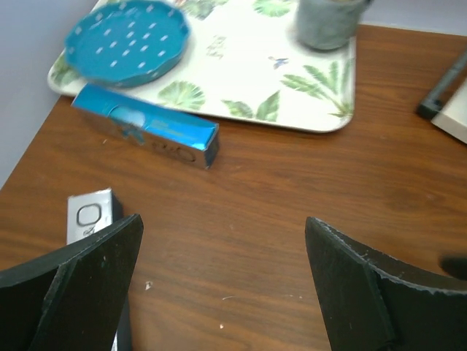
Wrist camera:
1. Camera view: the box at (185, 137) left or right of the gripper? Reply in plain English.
Horizontally, the box at (185, 137) is offset from the gripper to the left.
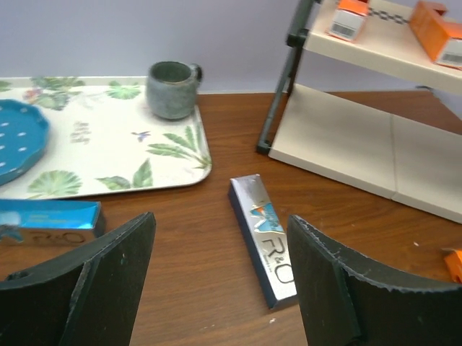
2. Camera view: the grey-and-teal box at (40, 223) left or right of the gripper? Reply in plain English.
Horizontally, the grey-and-teal box at (40, 223) is offset from the gripper to the left.
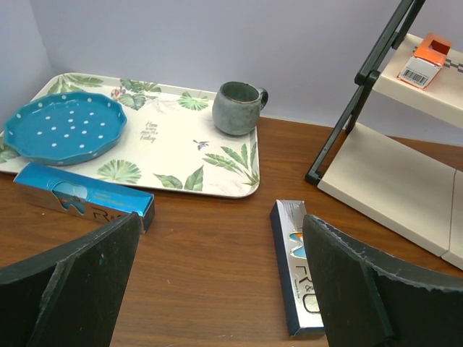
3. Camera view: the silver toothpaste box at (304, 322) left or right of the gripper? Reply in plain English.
Horizontally, the silver toothpaste box is offset from the gripper to the right.
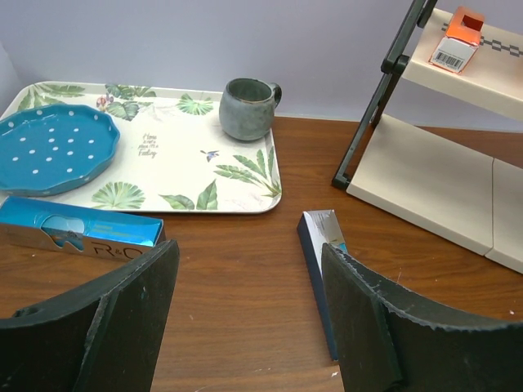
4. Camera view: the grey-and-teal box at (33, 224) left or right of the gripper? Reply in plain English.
Horizontally, the grey-and-teal box is offset from the gripper to the left.
